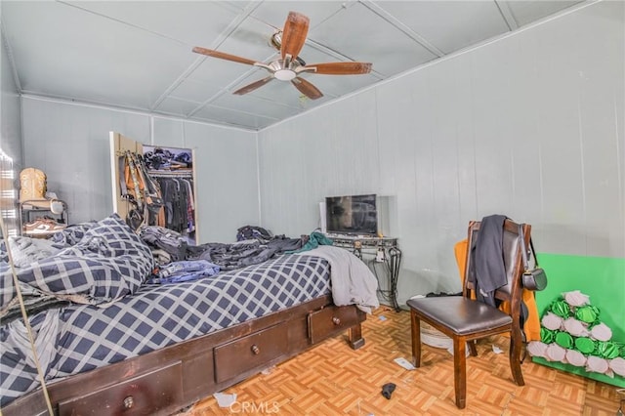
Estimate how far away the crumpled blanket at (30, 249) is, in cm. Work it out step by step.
Edge pixels: (10, 250), (59, 250)
Actual size: about 27.0 cm
Apparent size = 59 - 10 = 49 px
Focal length: about 280 px
Distance from the camera = focal length * actual size / apparent size = 280 * 27.0 / 49 = 154.3 cm
